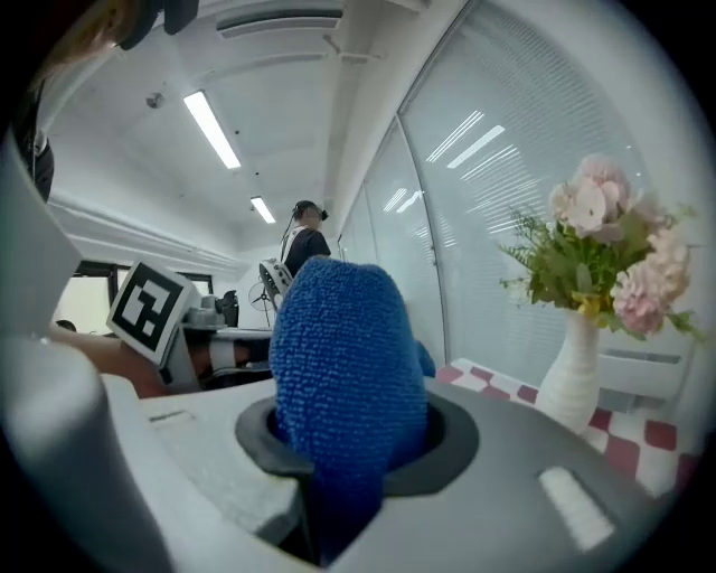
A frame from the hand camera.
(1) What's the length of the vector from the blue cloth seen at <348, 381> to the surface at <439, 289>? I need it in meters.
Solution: 1.16 metres
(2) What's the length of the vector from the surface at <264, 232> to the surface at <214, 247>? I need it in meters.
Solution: 1.39 metres
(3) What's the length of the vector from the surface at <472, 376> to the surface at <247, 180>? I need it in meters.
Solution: 3.91 metres
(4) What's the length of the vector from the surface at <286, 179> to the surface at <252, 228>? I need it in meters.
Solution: 1.89 metres
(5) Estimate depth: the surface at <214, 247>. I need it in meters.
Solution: 2.96 metres
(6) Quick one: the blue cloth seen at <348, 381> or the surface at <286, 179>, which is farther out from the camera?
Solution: The surface at <286, 179>
